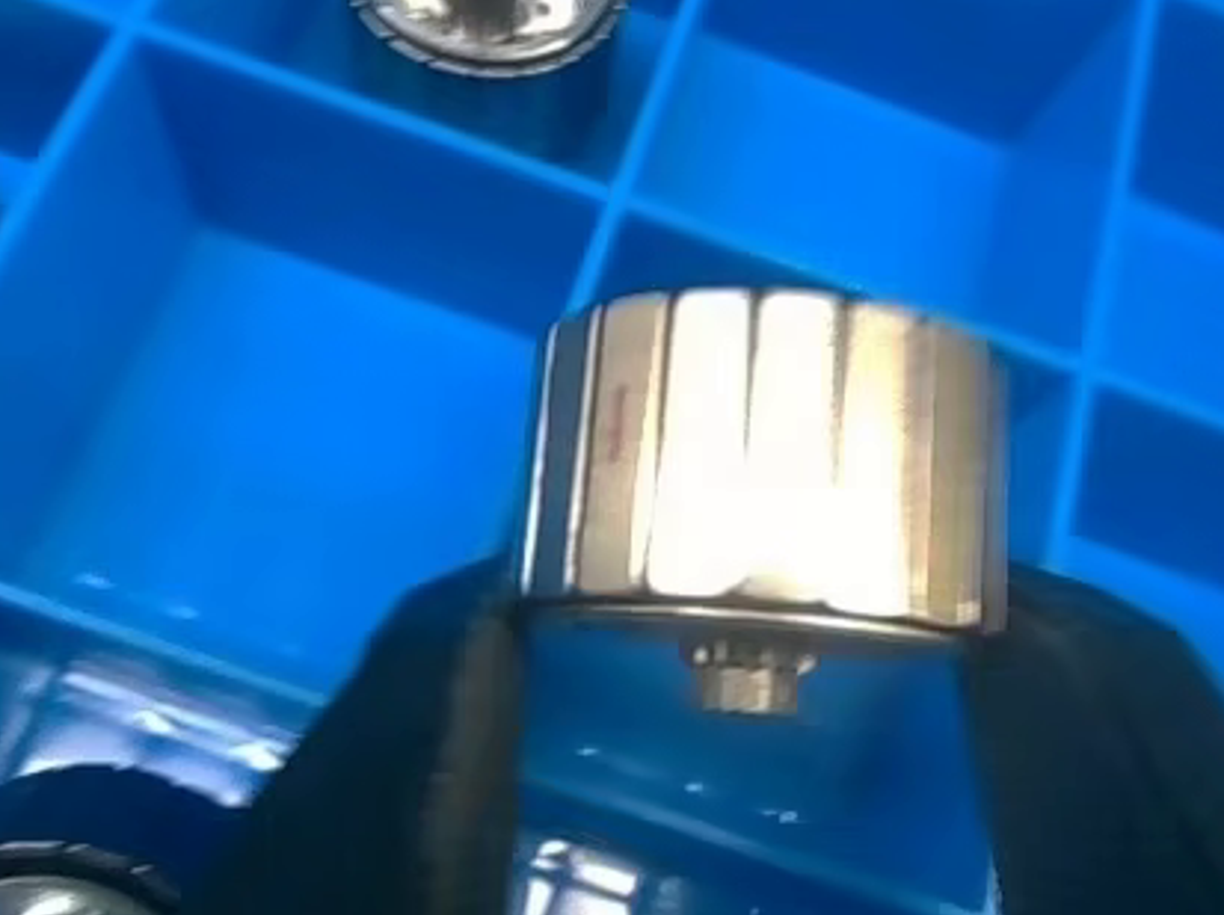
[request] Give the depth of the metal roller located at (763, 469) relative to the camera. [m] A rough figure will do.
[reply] 0.09
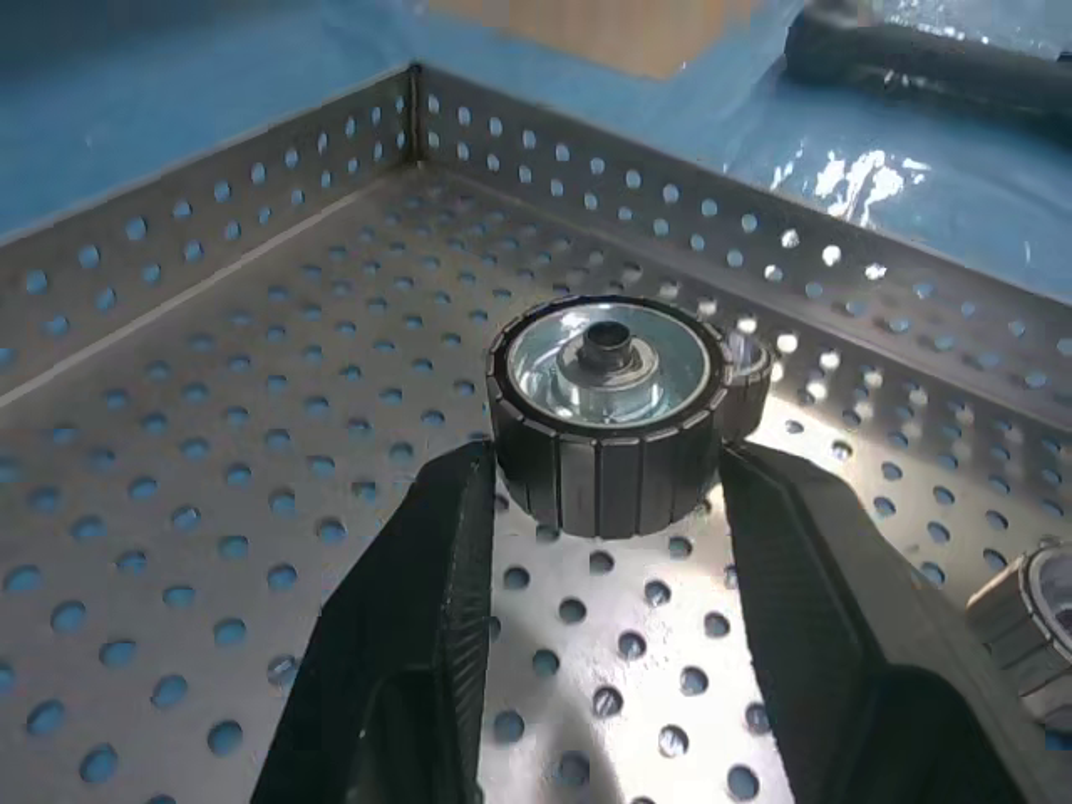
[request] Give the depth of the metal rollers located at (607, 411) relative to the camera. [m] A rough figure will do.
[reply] 0.10
